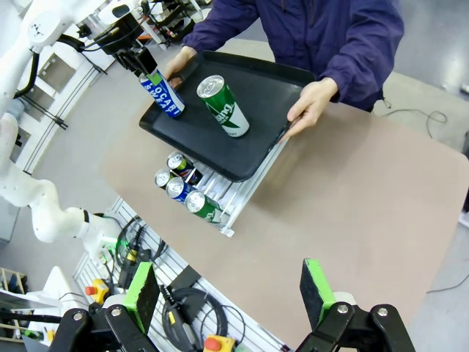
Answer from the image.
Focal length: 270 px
### If the black tray located at (266, 88) were laid flat and centered on top of the green can located at (214, 91), would it overhang the edges?
yes

### If the black tray located at (266, 88) rested centered on top of the green can located at (214, 91), would it hide the green can located at (214, 91) from a camera looking straight down?
yes

